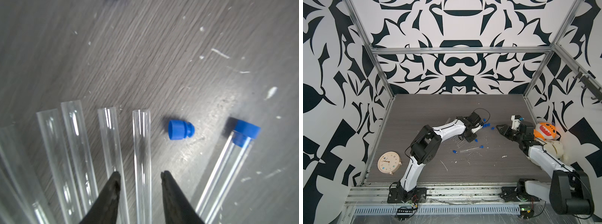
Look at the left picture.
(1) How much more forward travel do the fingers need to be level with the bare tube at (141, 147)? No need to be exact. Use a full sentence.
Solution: The bare tube at (141, 147) lies ahead of the gripper tips, along the gripper axis, by 0.03 m.
